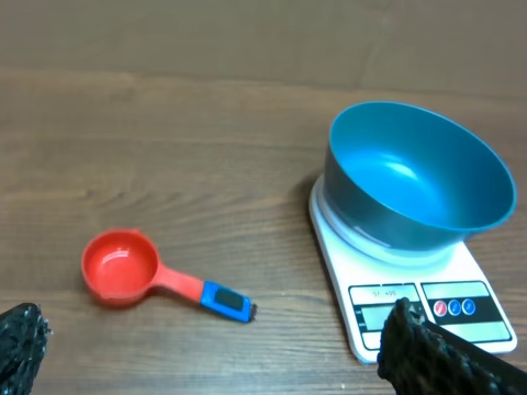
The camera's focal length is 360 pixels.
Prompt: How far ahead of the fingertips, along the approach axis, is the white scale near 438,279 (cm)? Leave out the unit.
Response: 19.7

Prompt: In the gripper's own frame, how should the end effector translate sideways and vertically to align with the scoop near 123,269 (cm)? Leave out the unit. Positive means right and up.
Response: (-8.5, -12.6)

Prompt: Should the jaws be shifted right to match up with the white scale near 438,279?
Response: yep

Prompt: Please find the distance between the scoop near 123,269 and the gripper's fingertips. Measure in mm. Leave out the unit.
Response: 242

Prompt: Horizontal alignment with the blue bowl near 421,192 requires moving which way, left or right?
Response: right

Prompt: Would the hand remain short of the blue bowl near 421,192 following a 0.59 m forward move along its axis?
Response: nope

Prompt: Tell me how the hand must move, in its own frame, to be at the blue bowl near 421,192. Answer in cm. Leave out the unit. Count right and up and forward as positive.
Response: (22.0, -9.2, 27.9)

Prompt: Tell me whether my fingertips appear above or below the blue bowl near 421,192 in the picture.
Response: below

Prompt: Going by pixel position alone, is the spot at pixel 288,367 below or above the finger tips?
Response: below

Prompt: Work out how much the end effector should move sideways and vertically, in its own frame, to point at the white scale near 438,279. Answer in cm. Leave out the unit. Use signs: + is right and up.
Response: (20.9, -14.4)

